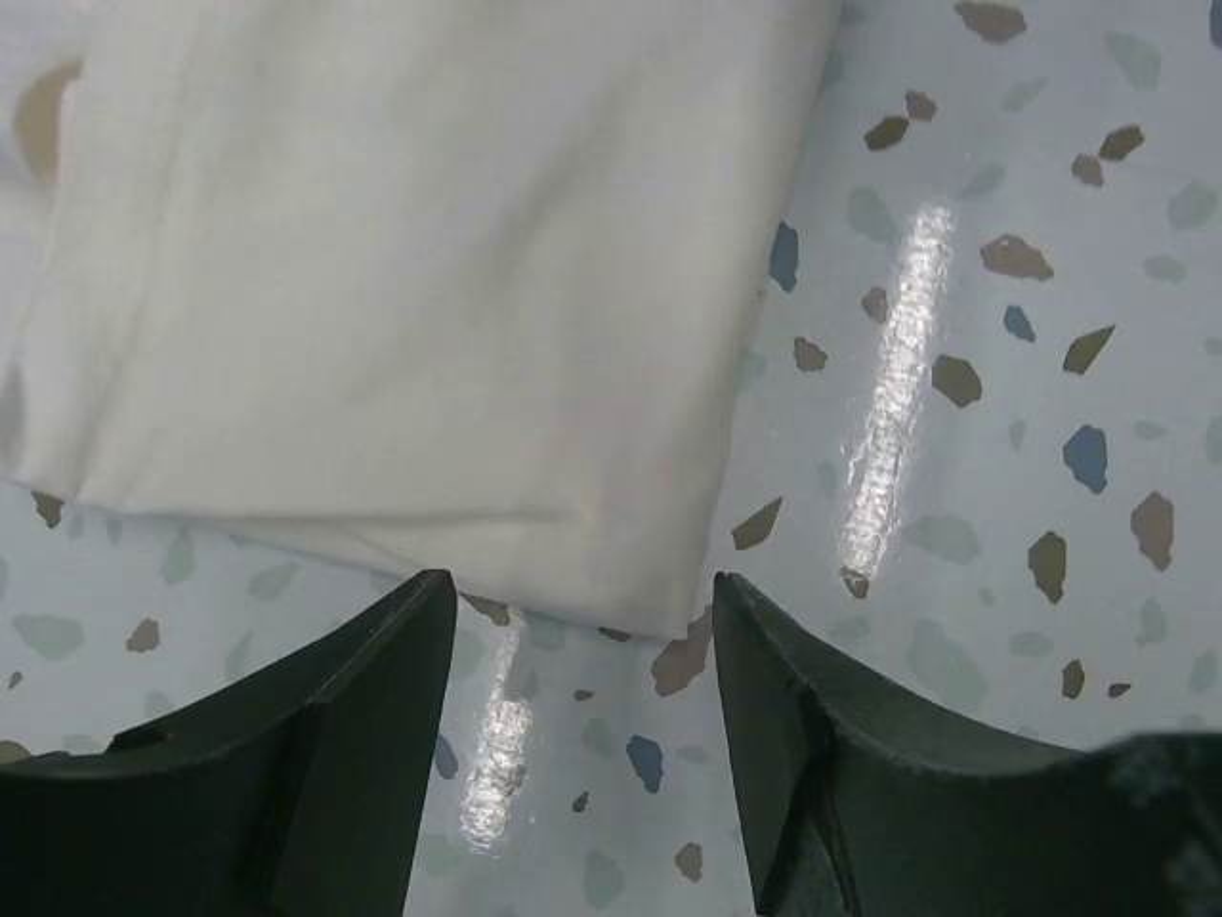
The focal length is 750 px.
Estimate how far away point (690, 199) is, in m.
0.217
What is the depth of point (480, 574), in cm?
21.2
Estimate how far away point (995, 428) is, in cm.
20.8
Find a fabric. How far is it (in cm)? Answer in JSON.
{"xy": [396, 291], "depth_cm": 21.9}
